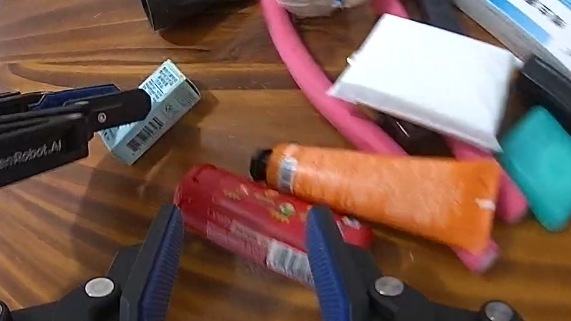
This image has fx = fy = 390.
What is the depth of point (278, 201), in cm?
16.4
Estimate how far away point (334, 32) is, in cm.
23.0
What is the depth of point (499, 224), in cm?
14.3
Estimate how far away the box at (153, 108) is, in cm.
23.5
